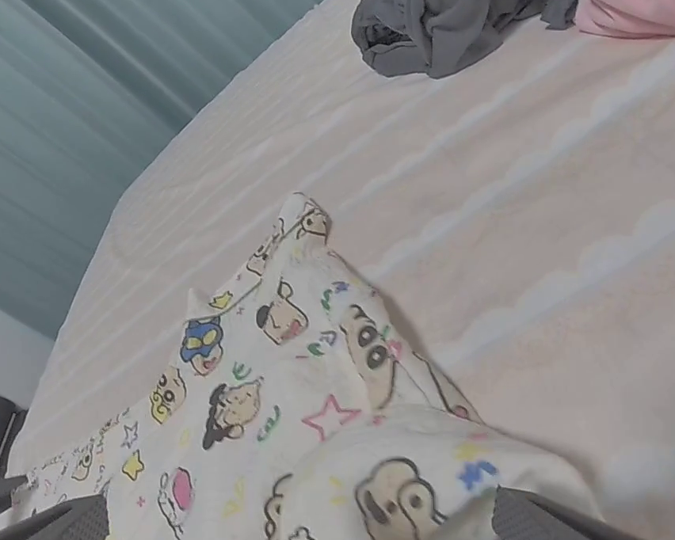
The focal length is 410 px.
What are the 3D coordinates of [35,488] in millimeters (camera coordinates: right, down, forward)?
(-365, 265, 377)

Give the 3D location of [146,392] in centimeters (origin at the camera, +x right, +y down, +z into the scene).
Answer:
(-17.6, 11.3, 34.3)

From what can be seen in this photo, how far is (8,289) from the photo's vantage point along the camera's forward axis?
1.812 metres

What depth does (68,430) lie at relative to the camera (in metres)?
0.424

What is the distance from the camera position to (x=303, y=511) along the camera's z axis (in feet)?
0.521

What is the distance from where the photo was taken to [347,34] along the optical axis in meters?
0.605

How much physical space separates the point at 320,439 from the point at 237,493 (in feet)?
0.193

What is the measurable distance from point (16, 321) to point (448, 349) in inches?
101.77

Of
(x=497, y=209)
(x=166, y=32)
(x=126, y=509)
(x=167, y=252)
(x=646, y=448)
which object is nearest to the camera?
(x=646, y=448)

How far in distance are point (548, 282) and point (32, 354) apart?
2582 millimetres

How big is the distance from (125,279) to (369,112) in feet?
1.549

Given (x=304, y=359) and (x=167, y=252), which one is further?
(x=167, y=252)

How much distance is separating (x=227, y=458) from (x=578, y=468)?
17.8cm

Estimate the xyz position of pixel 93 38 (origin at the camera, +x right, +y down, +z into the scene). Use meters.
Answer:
(-0.829, -0.832, 1.182)

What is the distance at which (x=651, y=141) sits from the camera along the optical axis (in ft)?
0.555

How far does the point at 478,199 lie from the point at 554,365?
108 mm

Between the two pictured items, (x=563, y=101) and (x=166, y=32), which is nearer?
(x=563, y=101)

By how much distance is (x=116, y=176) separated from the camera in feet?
5.090

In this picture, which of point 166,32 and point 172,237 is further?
point 166,32

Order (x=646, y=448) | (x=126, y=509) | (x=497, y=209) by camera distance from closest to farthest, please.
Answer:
(x=646, y=448)
(x=497, y=209)
(x=126, y=509)

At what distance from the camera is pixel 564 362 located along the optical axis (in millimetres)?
146

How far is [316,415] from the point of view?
7.57 inches

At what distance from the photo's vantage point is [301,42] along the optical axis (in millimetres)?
793
